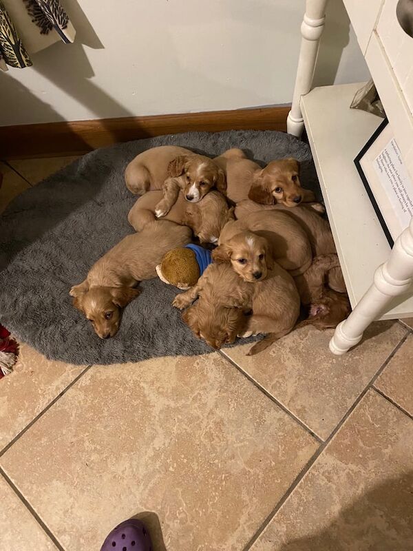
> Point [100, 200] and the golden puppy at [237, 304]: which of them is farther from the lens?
Point [100, 200]
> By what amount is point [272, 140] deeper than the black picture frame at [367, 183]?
Approx. 0.3 m
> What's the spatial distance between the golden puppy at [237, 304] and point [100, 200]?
Approx. 0.5 m
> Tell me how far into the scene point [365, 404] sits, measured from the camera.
Approx. 1.4 m
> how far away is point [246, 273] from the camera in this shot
Approx. 1.3 m
